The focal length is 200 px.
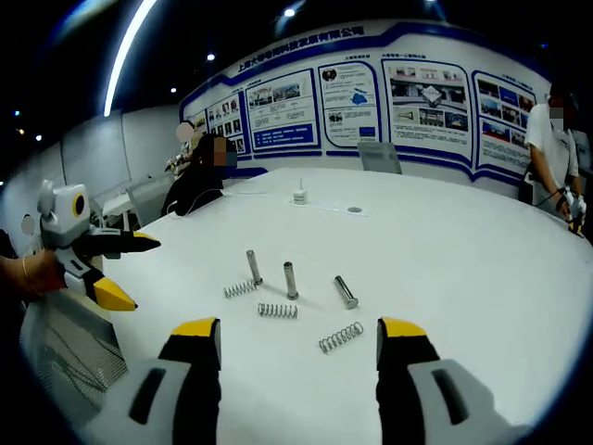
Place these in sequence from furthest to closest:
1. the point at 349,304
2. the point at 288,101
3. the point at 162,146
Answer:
the point at 162,146
the point at 288,101
the point at 349,304

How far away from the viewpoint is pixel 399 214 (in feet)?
1.571

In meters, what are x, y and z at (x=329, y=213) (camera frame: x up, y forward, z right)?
(0.042, 0.525, 0.080)

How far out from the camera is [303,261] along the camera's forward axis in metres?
0.342

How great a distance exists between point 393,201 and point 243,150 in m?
2.985

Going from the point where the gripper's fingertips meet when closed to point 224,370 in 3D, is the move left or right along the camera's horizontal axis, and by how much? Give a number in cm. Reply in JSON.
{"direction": "left", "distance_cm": 8.8}

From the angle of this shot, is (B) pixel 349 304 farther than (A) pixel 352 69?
No

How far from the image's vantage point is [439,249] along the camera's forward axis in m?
0.318

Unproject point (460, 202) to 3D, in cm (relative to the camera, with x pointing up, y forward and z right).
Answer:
(9.8, 53.2, 58.6)

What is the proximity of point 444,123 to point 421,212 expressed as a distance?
1763 mm

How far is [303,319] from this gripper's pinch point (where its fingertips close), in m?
0.117

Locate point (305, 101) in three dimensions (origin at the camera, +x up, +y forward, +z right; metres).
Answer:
(1.598, 2.061, 0.066)

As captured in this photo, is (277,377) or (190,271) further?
(190,271)

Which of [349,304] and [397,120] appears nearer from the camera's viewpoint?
[349,304]

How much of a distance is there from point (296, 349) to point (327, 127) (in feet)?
7.812

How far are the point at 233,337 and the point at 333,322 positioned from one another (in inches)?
4.95

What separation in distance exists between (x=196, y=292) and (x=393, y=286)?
0.314 metres

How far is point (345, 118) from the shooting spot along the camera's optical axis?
76.37 inches

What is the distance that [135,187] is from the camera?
1.075 m

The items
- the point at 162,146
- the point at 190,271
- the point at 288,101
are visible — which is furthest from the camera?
the point at 162,146

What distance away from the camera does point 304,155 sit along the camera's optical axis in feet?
8.112

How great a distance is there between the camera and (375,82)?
1.536 meters

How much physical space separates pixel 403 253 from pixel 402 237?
6.1cm

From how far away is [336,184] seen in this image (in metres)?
0.786

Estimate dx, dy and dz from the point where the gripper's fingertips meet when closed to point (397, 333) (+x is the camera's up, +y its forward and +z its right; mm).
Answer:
(17, -58, 38)

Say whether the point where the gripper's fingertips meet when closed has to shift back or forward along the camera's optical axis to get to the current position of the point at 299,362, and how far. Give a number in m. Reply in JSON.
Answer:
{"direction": "forward", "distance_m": 0.048}

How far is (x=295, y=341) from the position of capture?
0.656 feet
